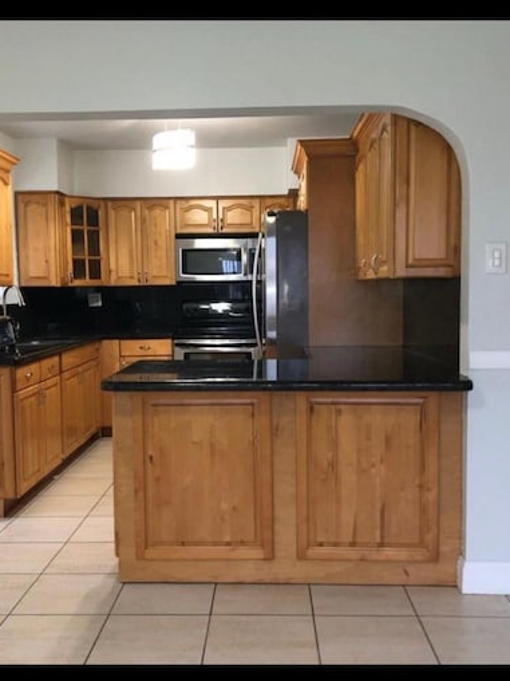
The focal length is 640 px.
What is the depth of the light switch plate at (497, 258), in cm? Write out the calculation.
Edge pixels: (496, 242), (496, 274)
Physical size ≈ 12.1 cm
Size in pixels = 274 - 242 = 32 px
Distance from the camera = focal length × physical size / size in pixels = 640 × 12.1 / 32 = 242.0 cm
